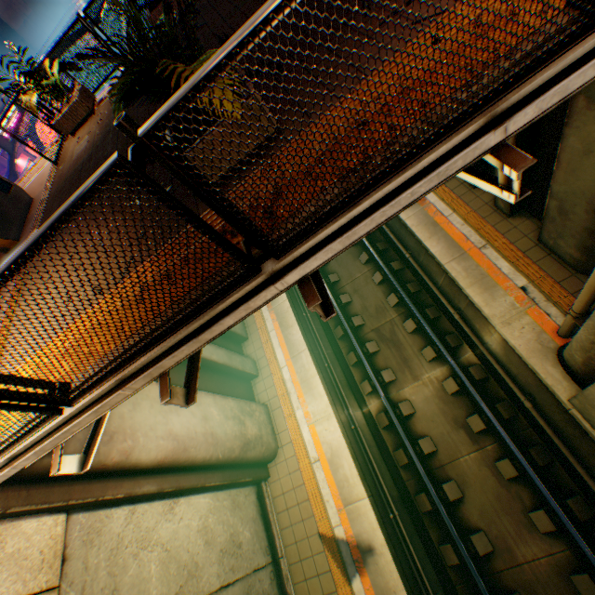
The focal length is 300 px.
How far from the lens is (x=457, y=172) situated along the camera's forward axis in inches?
92.7

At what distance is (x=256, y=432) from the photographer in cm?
774

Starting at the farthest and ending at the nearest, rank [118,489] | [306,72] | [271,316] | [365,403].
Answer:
[271,316] → [365,403] → [118,489] → [306,72]

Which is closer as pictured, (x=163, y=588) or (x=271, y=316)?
(x=163, y=588)

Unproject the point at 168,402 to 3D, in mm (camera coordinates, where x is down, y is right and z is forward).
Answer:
(1083, -1333, 3080)

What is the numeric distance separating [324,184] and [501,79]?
122cm

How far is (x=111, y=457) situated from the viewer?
4594 millimetres

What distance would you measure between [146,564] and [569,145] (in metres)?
9.49

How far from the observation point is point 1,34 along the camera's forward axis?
155 ft

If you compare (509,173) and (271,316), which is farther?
(271,316)

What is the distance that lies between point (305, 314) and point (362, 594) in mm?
7063

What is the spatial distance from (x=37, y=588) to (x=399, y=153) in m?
6.31

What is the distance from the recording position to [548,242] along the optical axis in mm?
6691

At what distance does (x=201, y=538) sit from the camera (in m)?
5.84

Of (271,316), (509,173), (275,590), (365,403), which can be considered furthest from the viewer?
(271,316)

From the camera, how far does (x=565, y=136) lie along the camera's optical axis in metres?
4.62

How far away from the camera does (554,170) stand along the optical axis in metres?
5.25

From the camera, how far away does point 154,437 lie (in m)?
5.26

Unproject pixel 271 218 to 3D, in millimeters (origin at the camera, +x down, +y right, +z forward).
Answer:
(-653, -220, 2473)

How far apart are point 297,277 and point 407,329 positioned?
24.4ft

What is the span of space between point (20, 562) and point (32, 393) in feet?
9.58

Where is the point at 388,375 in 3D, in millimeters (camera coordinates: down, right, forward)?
(2265, 2645, 8680)

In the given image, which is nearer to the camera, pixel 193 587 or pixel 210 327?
pixel 210 327
